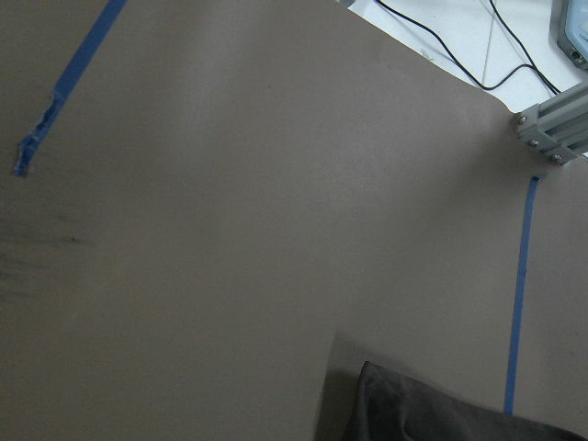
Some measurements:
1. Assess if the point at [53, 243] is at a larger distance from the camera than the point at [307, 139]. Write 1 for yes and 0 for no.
0
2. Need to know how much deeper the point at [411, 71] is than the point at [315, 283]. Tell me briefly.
Around 9 cm, I think.
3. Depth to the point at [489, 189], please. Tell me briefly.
40 cm or so.
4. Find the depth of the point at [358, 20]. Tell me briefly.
It's roughly 39 cm from the lens.
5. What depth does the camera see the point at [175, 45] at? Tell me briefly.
31 cm.
